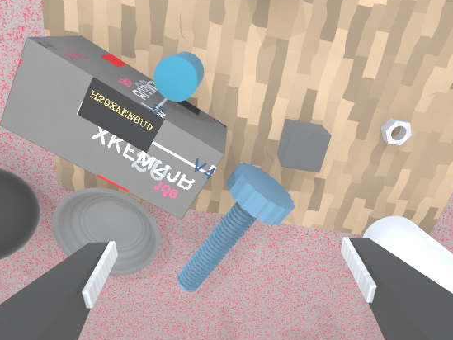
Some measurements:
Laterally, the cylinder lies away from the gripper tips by 2.6 centimeters left.
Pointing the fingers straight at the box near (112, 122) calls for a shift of 5.9 centimeters left and 1.9 centimeters up.
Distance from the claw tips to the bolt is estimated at 9.6 centimeters.
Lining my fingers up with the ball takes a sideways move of 14.2 centimeters left.
